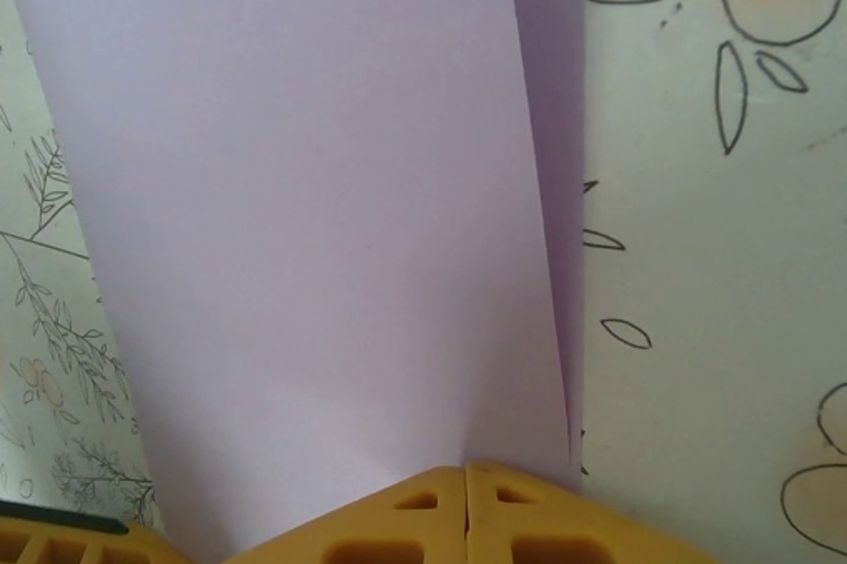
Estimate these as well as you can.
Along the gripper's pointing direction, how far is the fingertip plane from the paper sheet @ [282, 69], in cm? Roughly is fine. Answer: About 2 centimetres.
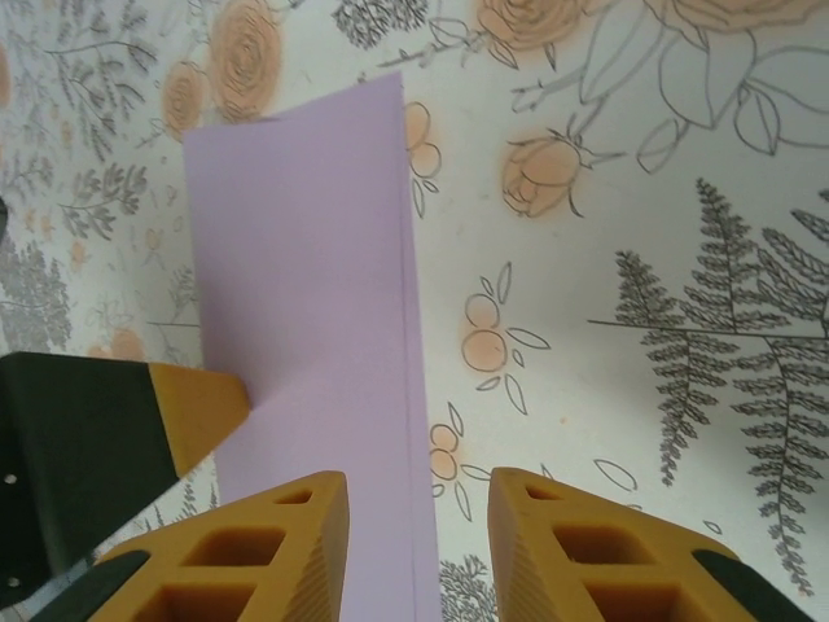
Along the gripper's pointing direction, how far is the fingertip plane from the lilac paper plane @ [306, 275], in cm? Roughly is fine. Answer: About 9 centimetres.
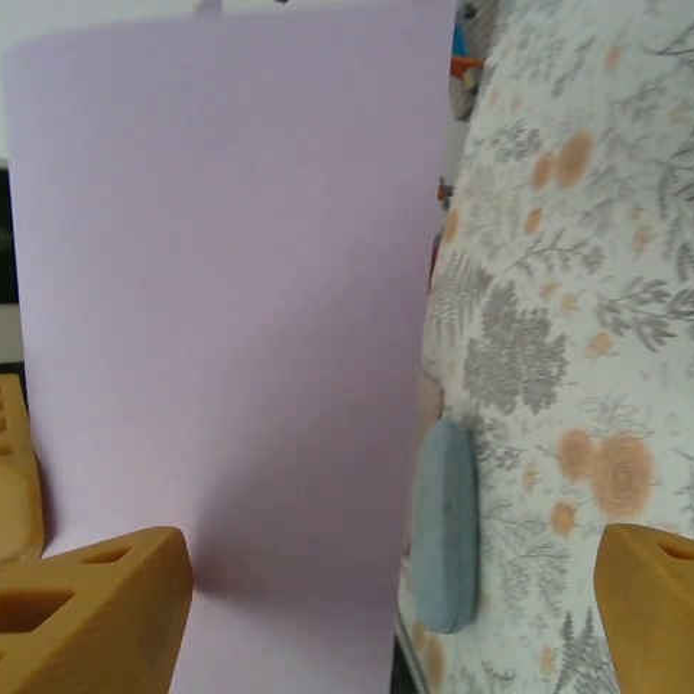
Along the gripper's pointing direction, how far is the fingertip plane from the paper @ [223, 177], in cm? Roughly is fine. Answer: About 2 centimetres.
